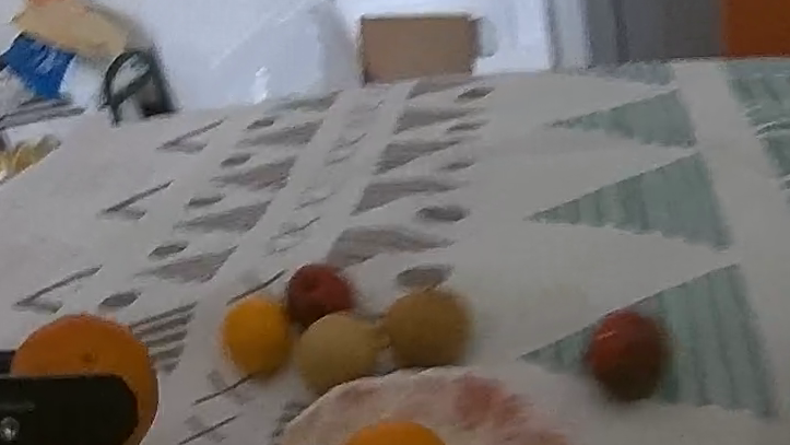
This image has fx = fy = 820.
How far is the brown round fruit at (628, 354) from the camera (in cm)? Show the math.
Actual span ≈ 2.4 cm
Edges: (609, 393), (648, 317)
Span in pixels = √((648 − 609)² + (393 − 317)²) = 85 px
Depth = focal length × actual span ÷ span in pixels = 820 × 2.4 ÷ 85 = 23.2 cm
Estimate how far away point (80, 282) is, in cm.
34.6
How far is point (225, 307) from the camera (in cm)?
29.7
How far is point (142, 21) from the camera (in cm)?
181.5
